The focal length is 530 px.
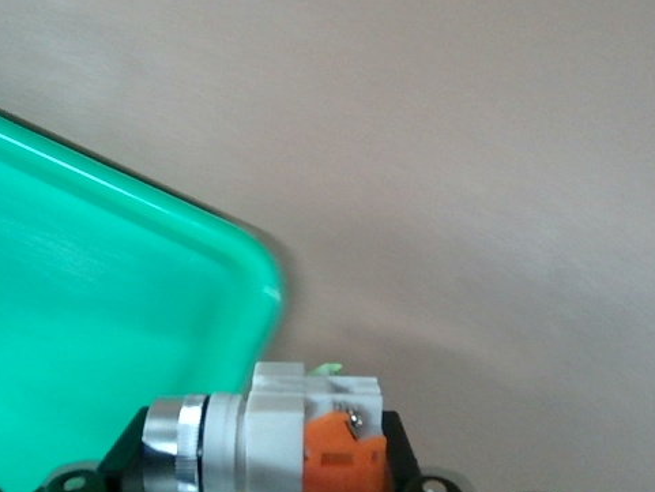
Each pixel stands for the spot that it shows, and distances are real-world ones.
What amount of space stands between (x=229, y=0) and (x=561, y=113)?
0.150m

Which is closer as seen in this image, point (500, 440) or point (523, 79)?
point (523, 79)

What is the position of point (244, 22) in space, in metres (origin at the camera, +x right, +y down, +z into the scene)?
(-0.035, -0.094, 0.221)

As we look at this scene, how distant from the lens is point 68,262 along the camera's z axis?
23.2cm

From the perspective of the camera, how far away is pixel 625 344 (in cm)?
25.2

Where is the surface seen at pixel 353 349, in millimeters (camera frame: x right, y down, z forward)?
(12, 48, 246)

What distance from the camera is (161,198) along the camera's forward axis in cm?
20.6

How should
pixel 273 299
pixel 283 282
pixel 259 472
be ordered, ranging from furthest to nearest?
pixel 283 282, pixel 273 299, pixel 259 472

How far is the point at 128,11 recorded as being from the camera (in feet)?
0.715

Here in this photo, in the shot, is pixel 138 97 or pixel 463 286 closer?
pixel 138 97

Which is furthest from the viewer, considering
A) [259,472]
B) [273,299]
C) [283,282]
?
[283,282]

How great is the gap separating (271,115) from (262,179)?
0.091 feet

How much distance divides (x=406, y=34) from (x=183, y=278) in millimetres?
143

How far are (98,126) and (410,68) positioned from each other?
5.37 inches

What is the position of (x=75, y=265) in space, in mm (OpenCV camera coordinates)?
(-114, 9, 232)

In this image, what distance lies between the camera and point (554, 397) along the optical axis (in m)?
0.255

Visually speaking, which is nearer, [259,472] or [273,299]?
[259,472]

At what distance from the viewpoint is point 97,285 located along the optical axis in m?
0.234

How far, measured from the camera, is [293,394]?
130 millimetres

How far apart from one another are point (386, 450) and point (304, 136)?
0.141m

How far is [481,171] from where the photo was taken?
0.236 metres

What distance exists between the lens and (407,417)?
25.2 cm

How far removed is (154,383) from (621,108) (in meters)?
0.243
